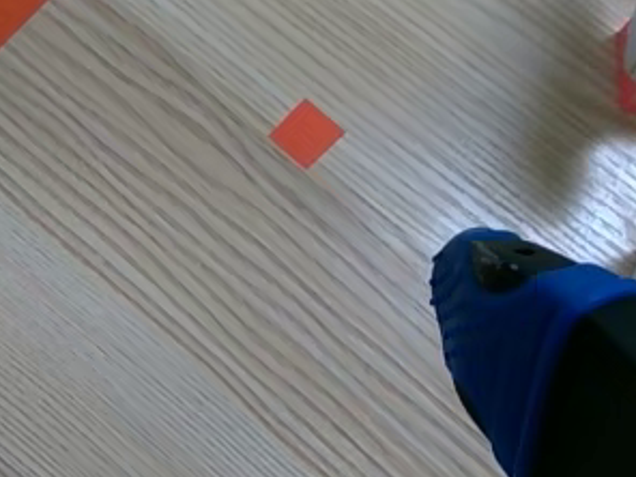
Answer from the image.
Which of the spot at x=22, y=430 and the spot at x=544, y=82 is the camera farther from?

the spot at x=544, y=82

i need the depth for the spot at x=194, y=9

roughly 0.316 metres

Please report the distance between the lens and the spot at x=106, y=84.

roughly 0.306 metres

Kindly provide the distance between the spot at x=544, y=82 and the spot at x=284, y=67.

roughly 0.099 metres

Tell me if the spot at x=426, y=282 is nearer to the camera than 0.7 metres. Yes or no?

yes

I'd like the distance from the camera to the spot at x=284, y=67.

roughly 0.315 metres

How far is the spot at x=299, y=467 from where the picture was taken?

roughly 0.284 metres

